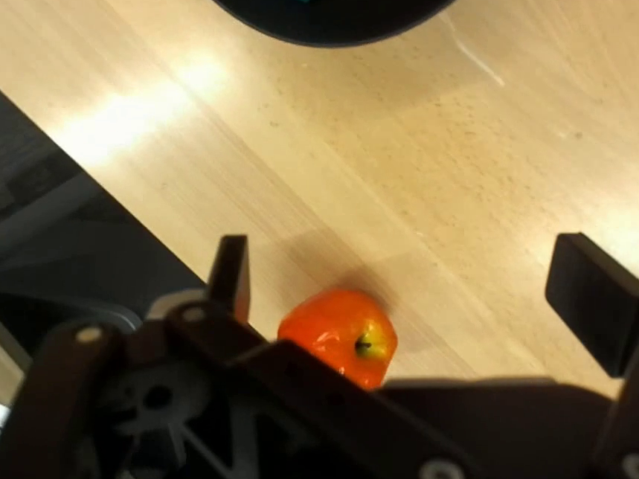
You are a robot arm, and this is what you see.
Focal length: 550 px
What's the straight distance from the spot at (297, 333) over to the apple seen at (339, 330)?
Close to 2.7 cm.

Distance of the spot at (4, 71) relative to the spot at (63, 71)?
That's roughly 5.5 cm.

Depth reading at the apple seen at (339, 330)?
That's 34.1 cm.

